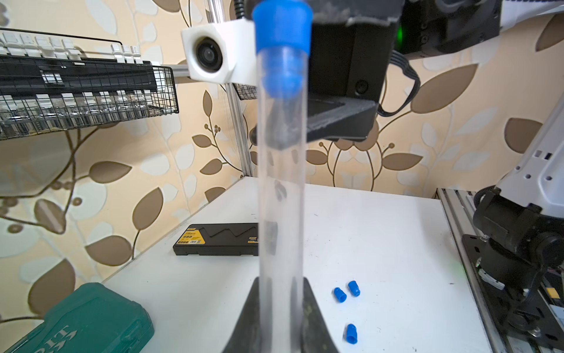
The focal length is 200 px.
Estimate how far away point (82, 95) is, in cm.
30.6
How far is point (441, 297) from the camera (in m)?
0.33
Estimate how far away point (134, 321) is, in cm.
30.3
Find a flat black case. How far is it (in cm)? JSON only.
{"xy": [216, 243], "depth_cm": 48.0}
